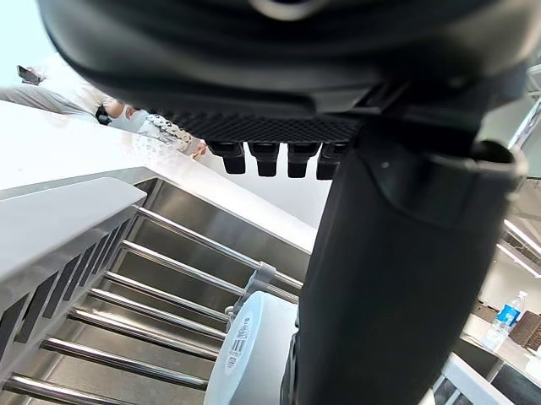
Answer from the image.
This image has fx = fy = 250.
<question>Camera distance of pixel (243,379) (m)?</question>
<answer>approx. 0.118 meters</answer>
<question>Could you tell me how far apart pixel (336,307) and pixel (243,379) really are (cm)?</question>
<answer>approx. 8.9 centimeters</answer>
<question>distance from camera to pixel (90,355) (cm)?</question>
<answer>approx. 15.0 centimeters</answer>
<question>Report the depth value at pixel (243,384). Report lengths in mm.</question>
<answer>approx. 117 millimeters</answer>
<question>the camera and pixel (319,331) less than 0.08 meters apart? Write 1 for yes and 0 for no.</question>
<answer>1</answer>
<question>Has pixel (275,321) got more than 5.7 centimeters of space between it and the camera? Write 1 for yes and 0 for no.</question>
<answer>1</answer>
